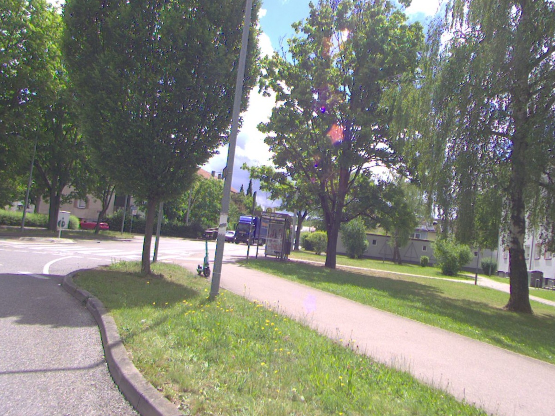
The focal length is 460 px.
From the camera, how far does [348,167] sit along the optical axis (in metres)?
23.6

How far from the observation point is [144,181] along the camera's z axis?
1122cm

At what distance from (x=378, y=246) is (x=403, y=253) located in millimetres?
3250

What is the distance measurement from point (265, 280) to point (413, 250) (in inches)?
1773

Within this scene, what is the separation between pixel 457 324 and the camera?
932 centimetres

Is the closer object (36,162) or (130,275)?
(130,275)

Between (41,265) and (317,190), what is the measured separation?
1471 centimetres

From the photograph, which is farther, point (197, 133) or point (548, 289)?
point (548, 289)

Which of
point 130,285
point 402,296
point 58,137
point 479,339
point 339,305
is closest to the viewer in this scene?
point 479,339

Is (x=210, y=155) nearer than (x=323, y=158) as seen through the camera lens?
Yes

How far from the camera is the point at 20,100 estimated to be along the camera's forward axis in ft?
100

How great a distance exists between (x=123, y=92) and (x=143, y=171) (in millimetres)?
1818

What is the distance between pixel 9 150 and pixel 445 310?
2816 cm

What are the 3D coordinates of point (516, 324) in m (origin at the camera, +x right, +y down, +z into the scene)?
(6.31, 2.95, 11.55)

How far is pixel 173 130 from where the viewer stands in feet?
36.6

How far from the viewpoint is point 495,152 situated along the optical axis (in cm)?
1429

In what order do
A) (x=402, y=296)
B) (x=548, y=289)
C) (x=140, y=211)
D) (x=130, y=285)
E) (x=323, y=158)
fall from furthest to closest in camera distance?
(x=140, y=211) > (x=548, y=289) > (x=323, y=158) > (x=402, y=296) > (x=130, y=285)

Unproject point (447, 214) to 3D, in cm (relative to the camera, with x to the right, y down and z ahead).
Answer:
(624, 22, 1645)

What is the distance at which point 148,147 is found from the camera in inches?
425

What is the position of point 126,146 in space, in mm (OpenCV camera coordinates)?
(-3434, -1338, 10730)

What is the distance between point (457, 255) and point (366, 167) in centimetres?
1328

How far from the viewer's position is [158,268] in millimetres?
14568

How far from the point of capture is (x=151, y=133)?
35.6ft
